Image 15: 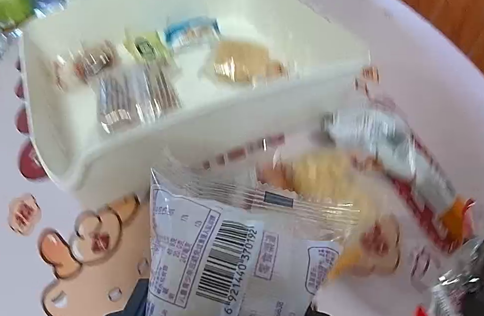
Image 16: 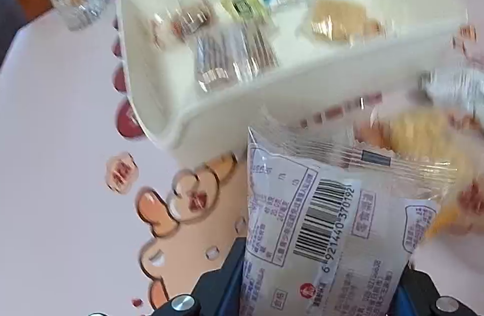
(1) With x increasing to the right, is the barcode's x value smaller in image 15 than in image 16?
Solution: yes
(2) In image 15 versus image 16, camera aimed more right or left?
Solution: right
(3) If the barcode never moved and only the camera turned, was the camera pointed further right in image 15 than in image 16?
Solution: yes
